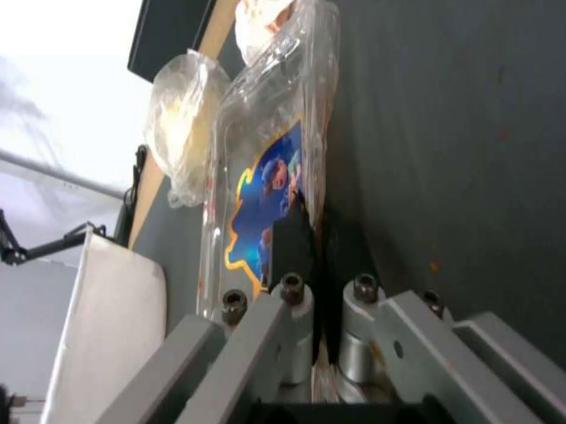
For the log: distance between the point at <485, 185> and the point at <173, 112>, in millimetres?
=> 243mm
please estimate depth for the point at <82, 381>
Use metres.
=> 0.258m
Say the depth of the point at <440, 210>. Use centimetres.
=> 10.3cm
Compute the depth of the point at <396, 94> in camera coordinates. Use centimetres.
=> 12.8cm
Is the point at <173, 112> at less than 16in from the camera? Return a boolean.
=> true
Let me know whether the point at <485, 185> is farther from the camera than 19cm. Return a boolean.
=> false
